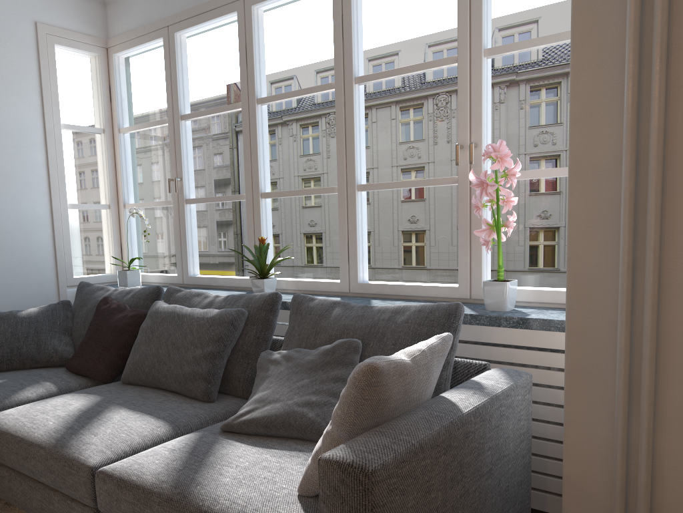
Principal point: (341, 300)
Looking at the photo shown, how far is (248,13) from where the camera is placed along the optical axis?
3330mm

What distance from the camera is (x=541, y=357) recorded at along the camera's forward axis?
2.22 metres

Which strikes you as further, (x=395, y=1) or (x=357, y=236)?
(x=395, y=1)

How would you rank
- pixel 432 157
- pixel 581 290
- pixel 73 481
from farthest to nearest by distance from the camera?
pixel 432 157
pixel 73 481
pixel 581 290

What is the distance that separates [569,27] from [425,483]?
58136 millimetres

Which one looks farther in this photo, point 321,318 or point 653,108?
point 321,318

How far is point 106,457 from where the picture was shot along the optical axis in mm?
2020

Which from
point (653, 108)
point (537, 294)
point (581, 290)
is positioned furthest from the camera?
point (537, 294)

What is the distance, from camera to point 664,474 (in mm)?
1431

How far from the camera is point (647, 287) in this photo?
1.37m

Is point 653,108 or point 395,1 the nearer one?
point 653,108

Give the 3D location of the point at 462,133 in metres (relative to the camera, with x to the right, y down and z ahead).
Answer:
(0.54, -0.75, 2.64)

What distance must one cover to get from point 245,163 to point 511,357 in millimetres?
1985

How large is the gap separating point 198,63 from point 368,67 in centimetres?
3621

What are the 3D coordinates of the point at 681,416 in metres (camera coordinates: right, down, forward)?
(0.80, 0.27, 1.39)

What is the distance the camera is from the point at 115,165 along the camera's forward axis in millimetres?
4273

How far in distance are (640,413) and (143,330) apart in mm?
2263

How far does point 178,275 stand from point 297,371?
2.01 m

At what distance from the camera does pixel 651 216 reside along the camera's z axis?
53.2 inches

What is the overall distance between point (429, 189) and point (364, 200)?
25.8 m

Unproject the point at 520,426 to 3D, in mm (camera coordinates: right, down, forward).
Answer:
(597, 418, 1967)

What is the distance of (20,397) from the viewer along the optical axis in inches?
108

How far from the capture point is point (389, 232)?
62075 millimetres
